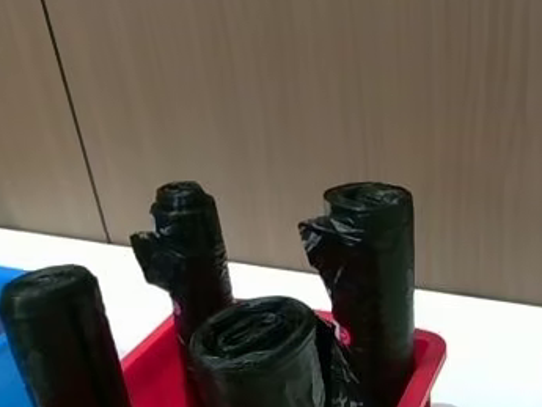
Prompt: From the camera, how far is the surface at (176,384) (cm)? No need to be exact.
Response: The surface at (176,384) sits about 40 centimetres away.

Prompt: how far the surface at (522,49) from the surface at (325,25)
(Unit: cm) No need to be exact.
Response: It comes to 14 centimetres.

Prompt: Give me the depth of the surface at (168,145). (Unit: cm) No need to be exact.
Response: Roughly 62 centimetres from the viewpoint.

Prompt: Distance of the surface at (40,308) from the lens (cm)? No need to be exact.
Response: It's about 26 centimetres away.

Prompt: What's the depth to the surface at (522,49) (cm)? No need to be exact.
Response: 43 centimetres, roughly.

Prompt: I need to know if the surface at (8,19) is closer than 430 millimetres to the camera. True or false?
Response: false

